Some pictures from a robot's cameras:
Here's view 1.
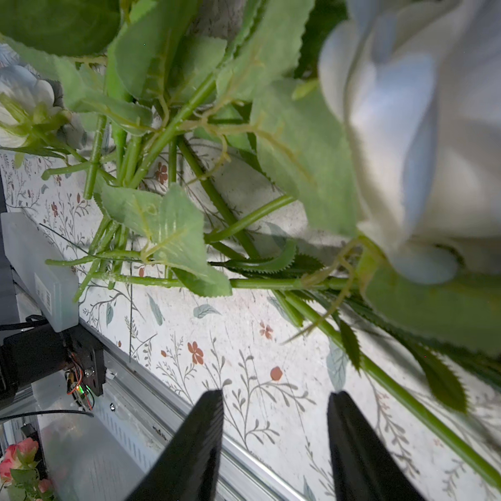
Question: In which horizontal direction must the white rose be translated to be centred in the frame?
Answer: right

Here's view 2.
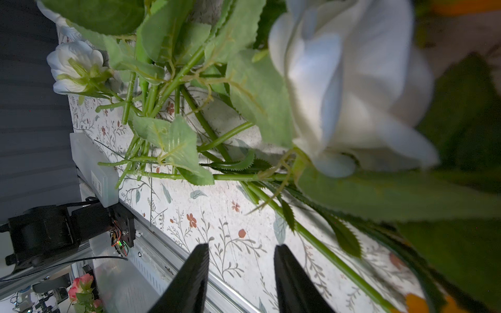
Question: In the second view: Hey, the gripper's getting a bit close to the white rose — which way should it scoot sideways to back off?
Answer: right

